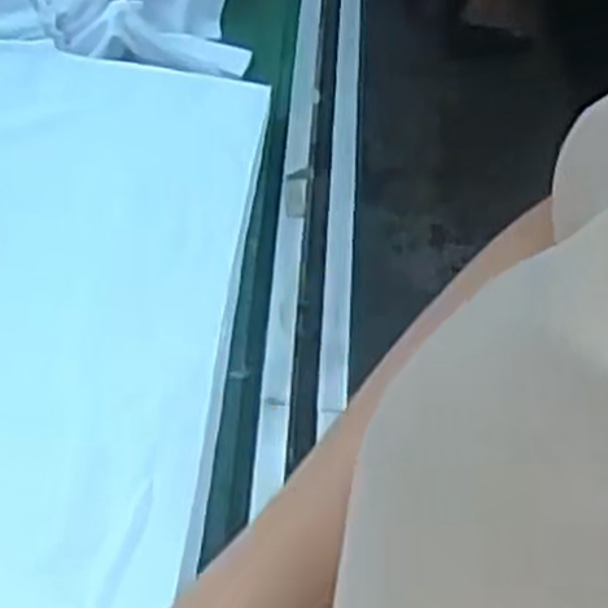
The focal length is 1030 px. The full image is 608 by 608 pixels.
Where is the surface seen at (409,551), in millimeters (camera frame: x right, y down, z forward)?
(24, 58, 249)

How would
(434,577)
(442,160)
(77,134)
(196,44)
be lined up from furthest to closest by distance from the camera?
(442,160) → (196,44) → (77,134) → (434,577)

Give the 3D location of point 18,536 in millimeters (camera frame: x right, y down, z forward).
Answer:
(-144, 117, 516)

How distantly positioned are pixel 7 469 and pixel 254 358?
17.0 centimetres

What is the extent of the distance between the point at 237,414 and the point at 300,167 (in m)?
0.199

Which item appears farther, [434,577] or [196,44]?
[196,44]

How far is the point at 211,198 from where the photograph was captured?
69.9cm

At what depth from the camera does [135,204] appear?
0.686 meters

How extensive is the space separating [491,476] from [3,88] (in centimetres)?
58.2

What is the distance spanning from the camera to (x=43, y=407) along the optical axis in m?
0.576

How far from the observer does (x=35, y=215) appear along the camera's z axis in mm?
671

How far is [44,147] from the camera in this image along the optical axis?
703 mm

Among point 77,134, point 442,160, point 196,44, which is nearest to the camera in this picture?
point 77,134

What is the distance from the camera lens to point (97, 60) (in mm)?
756

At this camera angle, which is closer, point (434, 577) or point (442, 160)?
point (434, 577)

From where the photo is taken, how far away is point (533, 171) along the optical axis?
2119mm

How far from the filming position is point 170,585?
502 millimetres

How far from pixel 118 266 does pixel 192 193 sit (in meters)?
0.079

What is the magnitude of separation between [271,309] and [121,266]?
0.332 ft

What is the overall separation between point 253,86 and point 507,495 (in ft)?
1.909

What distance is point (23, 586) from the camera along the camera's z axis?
49.4 centimetres

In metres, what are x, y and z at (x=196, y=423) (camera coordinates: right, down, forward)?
(-0.060, 0.066, 0.575)

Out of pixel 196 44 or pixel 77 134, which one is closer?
pixel 77 134
